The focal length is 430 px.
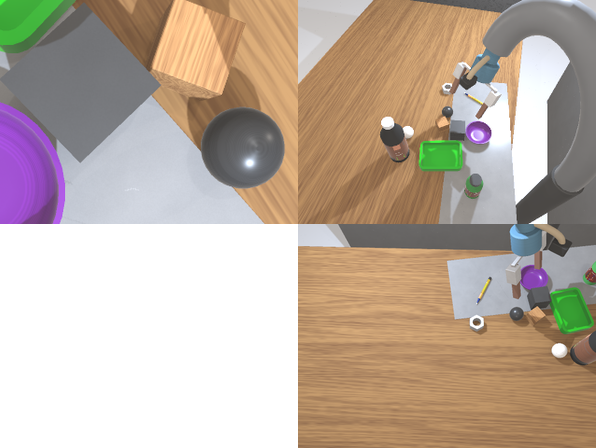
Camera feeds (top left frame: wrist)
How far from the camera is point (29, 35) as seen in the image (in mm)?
200

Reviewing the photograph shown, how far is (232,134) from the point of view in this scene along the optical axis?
196mm

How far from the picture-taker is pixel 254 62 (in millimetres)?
238

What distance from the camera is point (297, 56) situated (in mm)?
243

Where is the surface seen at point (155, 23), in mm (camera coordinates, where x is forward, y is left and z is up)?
(231, -3, 47)

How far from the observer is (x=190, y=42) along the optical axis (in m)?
0.197

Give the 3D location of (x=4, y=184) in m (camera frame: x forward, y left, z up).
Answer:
(0.208, 0.071, -0.036)

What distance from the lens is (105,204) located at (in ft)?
0.721

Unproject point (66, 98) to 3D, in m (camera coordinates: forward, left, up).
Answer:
(0.174, 0.034, 0.005)

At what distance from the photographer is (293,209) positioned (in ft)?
0.776

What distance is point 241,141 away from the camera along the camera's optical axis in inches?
7.61

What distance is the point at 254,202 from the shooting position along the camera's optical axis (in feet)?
0.766
